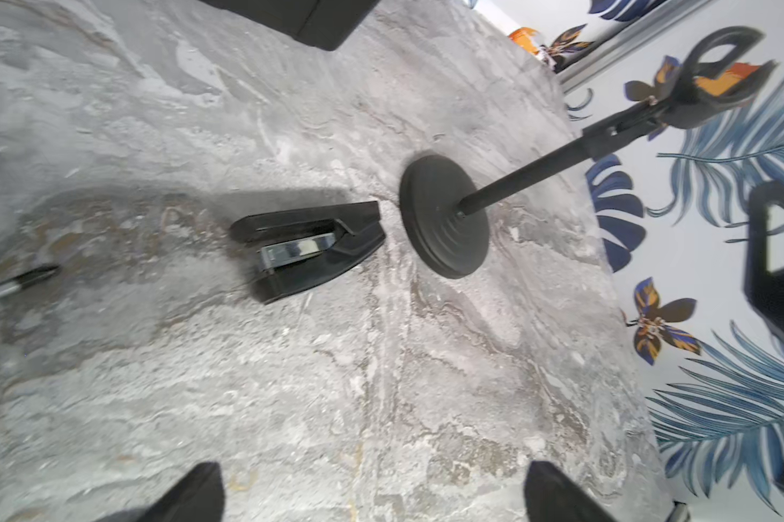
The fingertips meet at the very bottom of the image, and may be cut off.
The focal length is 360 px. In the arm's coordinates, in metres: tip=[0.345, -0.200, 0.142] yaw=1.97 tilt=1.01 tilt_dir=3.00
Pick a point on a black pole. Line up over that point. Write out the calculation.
Black pole: pixel (555, 162)
Where the gripper would land: (223, 452)
Gap right in the image ≈ 0.185 m
Gap up in the image ≈ 0.190 m
Image right, in the arm's axes = (cos(yaw), sin(yaw)) = (cos(1.97), sin(1.97)) = (-0.389, 0.921)
Image up, in the arm's axes = (-sin(yaw), cos(yaw)) = (-0.921, -0.389)
Move = gap right × image right + gap up × image up = 0.185 × (-0.389, 0.921) + 0.190 × (-0.921, -0.389) = (-0.247, 0.096) m
Target = tip + move = (0.345, -0.200) + (-0.247, 0.096) = (0.098, -0.104) m
Distance to move = √((-0.247)² + 0.096²) = 0.265 m
Lined up before moving (within 0.02 m)? 0.265 ≥ 0.02, so no
